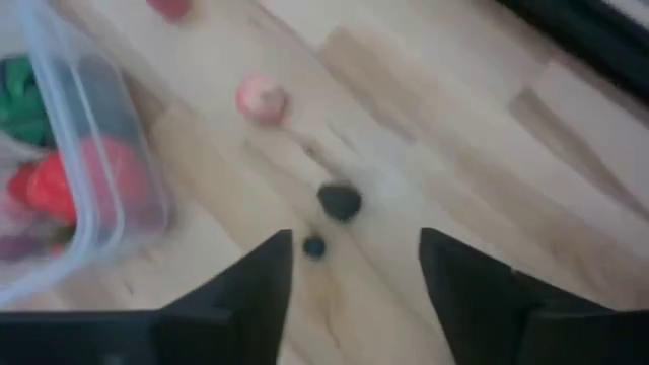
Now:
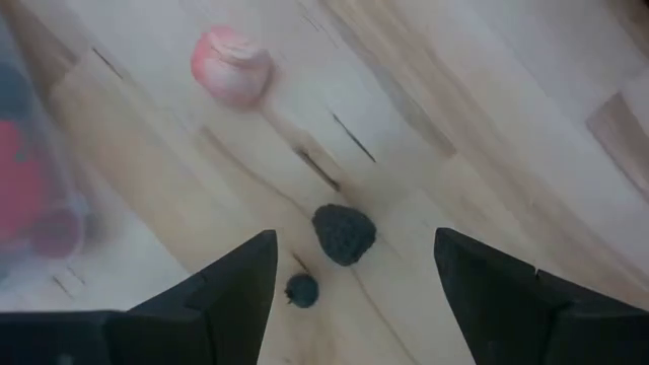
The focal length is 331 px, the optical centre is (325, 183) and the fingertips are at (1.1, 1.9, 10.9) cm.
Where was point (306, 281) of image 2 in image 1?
[315, 237]
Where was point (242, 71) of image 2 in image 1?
[267, 102]
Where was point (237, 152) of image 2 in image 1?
[267, 155]
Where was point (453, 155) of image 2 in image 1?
[414, 141]
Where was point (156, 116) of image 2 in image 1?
[214, 137]
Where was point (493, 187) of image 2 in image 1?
[446, 160]
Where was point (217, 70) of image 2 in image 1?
[252, 103]
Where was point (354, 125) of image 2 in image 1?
[342, 129]
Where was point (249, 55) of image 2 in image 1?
[271, 90]
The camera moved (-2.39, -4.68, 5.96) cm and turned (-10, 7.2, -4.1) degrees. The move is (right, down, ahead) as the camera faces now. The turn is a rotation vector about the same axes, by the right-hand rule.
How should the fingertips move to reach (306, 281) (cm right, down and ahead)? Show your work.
In image 1: (315, 237)
Lens distortion: small
Without the rotation = (315, 237) rotated by (10, -7.2, 4.1) degrees = (272, 177)
Disparity in y = 177 − 281 = -104 px
Pixels from centre = 177 − 183 = -6 px
Depth = (focal length × move down − pixels from centre × move ahead) ÷ disparity = (331 × (-4.68) − (-6) × 5.96) ÷ (-104) = (-1549.08 − (-35.76)) ÷ (-104) = -1513.32 ÷ (-104) = 14.6 cm
Right of the camera = (x − centre x) × depth ÷ focal length = (306 − 325) × 14.6 ÷ 331 = -0.8 cm
Down from the camera = (y − centre y) × depth ÷ focal length = (281 − 183) × 14.6 ÷ 331 = 4.3 cm
Offset = (right, down, depth) − fingertips = (-0.8, 4.3, 14.6) − (1.1, 1.9, 10.9) = (-1.9, 2.4, 3.7) cm
Between the fingers? no
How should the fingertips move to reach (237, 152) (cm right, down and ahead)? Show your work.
In image 1: (267, 155)
Lens distortion: small
Without the rotation = (267, 155) rotated by (10, -7.2, 4.1) degrees = (225, 88)
Disparity in y = 88 − 152 = -64 px
Pixels from centre = 88 − 183 = -95 px
Depth = (focal length × move down − pixels from centre × move ahead) ÷ disparity = (331 × (-4.68) − (-95) × 5.96) ÷ (-64) = (-1549.08 − (-566.2)) ÷ (-64) = -982.88 ÷ (-64) = 15.4 cm
Right of the camera = (x − centre x) × depth ÷ focal length = (237 − 325) × 15.4 ÷ 331 = -4.1 cm
Down from the camera = (y − centre y) × depth ÷ focal length = (152 − 183) × 15.4 ÷ 331 = -1.4 cm
Offset = (right, down, depth) − fingertips = (-4.1, -1.4, 15.4) − (1.1, 1.9, 10.9) = (-5.2, -3.3, 4.5) cm
Between the fingers? no
